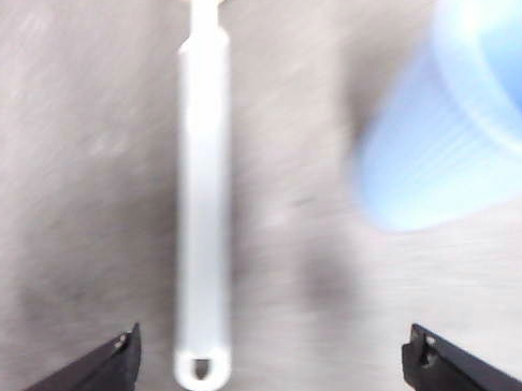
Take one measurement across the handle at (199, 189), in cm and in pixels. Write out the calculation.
Real span ≈ 2.5 cm
Opposite edges: (178, 189), (230, 189)
Span in the image = 230 - 178 = 52 px
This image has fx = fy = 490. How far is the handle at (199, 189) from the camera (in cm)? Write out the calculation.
Depth = focal length * real span / span in the image = 490 * 2.5 / 52 = 23.6 cm
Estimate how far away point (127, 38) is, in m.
0.249
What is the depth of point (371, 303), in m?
0.239
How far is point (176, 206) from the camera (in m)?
0.230
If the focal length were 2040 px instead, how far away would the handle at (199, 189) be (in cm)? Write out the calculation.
Depth = focal length * real span / span in the image = 2040 * 2.5 / 52 = 98.1 cm
